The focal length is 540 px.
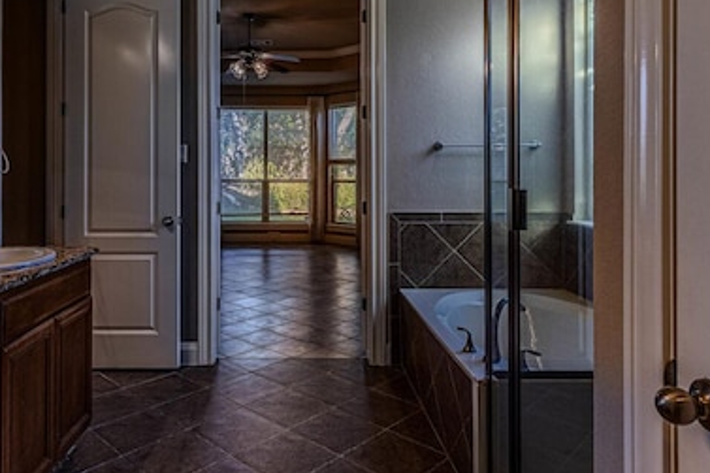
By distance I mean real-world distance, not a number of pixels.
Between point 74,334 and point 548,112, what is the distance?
6.63ft

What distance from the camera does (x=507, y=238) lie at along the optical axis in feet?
6.17

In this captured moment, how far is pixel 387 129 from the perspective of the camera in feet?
10.9

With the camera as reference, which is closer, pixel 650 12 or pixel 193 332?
pixel 650 12

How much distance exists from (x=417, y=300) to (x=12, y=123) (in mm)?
2573

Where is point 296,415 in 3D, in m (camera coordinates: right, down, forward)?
(-0.31, 0.87, 2.71)

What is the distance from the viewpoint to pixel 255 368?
329 cm

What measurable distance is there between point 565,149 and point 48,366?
2.12 m

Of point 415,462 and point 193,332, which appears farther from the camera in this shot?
point 193,332

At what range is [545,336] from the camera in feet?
6.54

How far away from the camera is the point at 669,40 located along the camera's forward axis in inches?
33.2

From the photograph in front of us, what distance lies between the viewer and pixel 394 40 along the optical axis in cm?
328

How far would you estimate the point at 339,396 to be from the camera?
2.96m

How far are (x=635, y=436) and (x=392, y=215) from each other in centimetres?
246

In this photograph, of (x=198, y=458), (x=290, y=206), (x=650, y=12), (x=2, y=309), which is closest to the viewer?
(x=650, y=12)

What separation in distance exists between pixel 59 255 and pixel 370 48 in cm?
216

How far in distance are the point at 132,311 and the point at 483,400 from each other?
206 centimetres

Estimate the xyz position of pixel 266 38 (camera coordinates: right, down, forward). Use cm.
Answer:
(-115, -255, 658)

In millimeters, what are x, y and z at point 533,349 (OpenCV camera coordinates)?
(574, 362, 1918)

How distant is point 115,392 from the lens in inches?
112

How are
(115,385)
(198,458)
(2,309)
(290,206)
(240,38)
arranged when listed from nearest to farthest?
(2,309), (198,458), (115,385), (240,38), (290,206)

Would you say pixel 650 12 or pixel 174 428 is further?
pixel 174 428

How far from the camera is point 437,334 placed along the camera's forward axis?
258 centimetres
